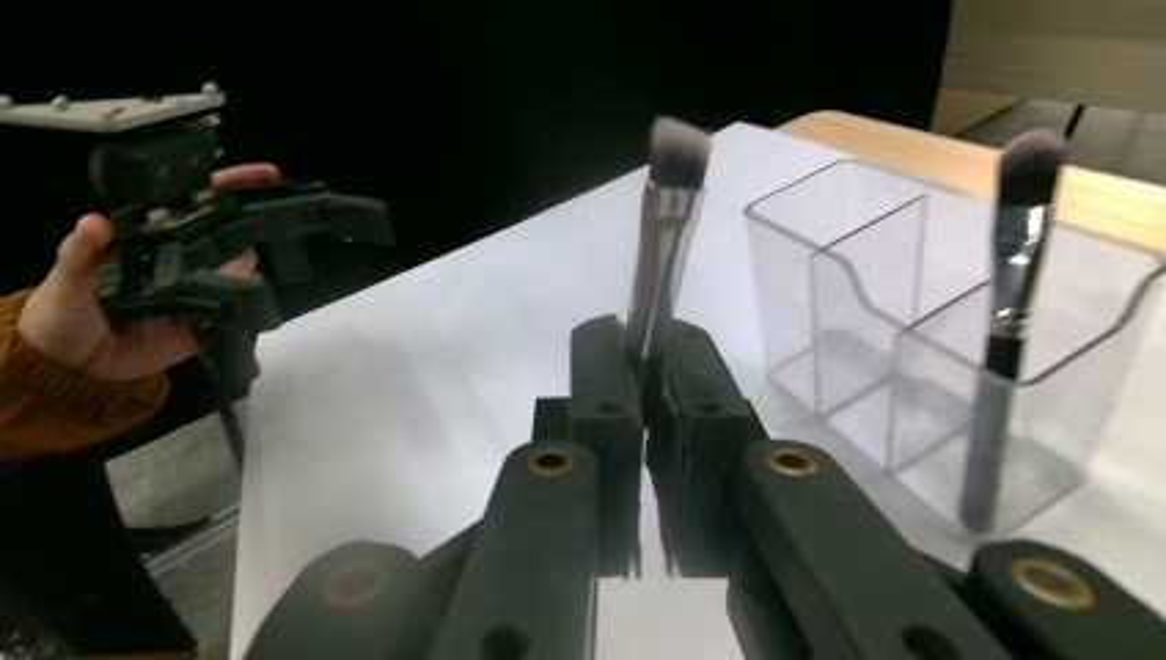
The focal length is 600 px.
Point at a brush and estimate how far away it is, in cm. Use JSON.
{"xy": [1035, 152], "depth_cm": 19.6}
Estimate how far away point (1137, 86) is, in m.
1.140
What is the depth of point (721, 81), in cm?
95.2
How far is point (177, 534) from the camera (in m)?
1.294
